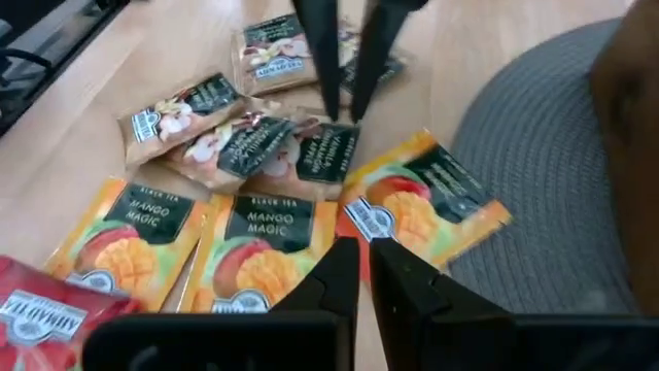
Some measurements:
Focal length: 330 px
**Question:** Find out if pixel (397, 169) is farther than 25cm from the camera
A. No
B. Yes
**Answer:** A

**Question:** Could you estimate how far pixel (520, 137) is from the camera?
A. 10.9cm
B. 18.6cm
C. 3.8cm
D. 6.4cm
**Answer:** B

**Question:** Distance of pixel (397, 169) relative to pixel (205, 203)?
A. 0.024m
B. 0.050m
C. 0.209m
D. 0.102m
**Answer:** D

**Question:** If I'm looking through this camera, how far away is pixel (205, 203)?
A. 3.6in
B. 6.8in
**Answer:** B

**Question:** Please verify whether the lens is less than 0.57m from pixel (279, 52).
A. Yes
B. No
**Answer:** A

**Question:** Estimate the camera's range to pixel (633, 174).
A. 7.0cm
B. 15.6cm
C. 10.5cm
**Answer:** B

